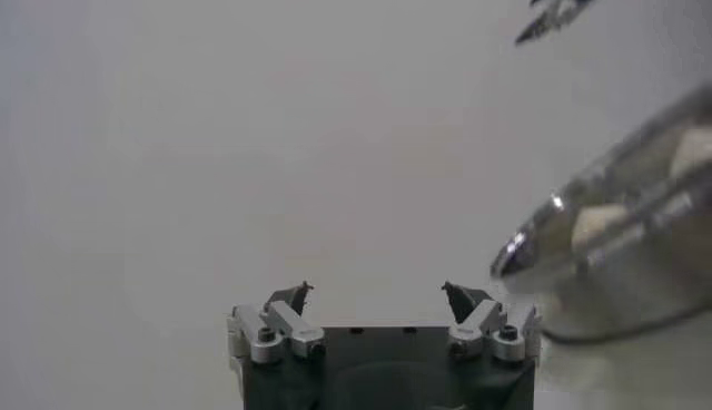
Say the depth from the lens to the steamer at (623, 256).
0.230 m
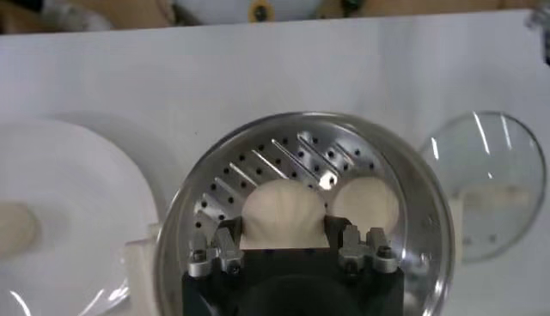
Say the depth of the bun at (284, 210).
0.228 m
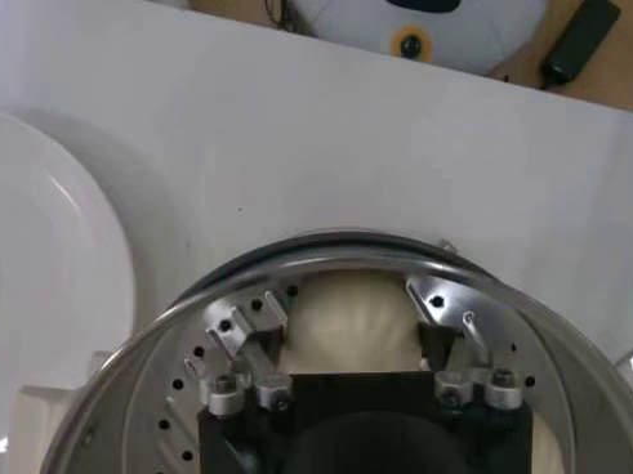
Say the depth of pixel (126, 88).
0.386 m
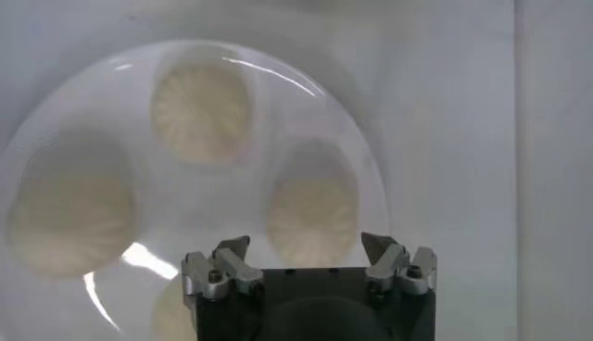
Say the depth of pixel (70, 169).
0.243 m
